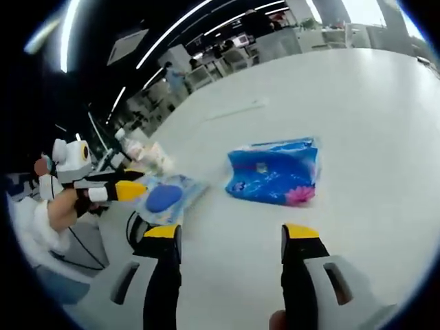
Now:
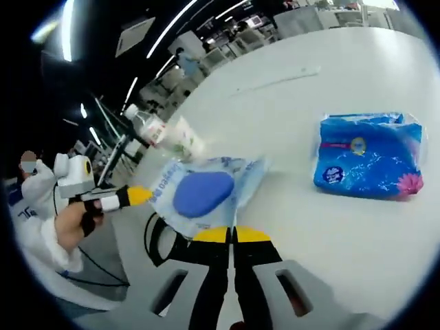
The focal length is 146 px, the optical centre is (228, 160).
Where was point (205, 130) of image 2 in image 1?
[175, 151]
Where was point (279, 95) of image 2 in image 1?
[229, 125]
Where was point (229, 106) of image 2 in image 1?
[195, 132]
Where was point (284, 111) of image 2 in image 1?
[227, 140]
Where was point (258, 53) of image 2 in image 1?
[229, 80]
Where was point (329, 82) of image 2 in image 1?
[269, 113]
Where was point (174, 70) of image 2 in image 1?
[162, 83]
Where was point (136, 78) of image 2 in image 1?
[124, 87]
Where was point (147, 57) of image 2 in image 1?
[137, 67]
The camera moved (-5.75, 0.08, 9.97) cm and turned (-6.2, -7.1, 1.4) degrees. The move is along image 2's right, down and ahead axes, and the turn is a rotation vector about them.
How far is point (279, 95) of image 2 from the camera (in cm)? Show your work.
Same point in image 1: (229, 125)
Lens distortion: too large to triangulate
Depth by eye: about 26.1 cm
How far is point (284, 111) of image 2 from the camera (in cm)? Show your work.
Same point in image 1: (227, 140)
Lens distortion: too large to triangulate
Depth by eye: about 22.4 cm
